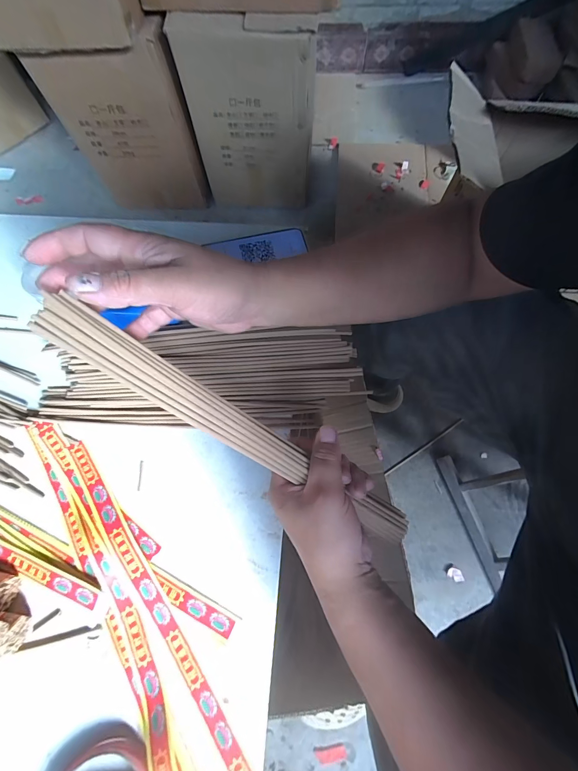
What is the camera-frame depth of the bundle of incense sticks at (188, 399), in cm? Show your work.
Edges: (46, 394), (406, 528)
True size across the view ~ 32.1 cm
Size in pixels = sqrt((406 - 46)**2 + (528 - 394)**2) = 384 px
Focal length ~ 320 px
Distance = focal length * true size / size in pixels = 320 * 32.1 / 384 = 26.8 cm
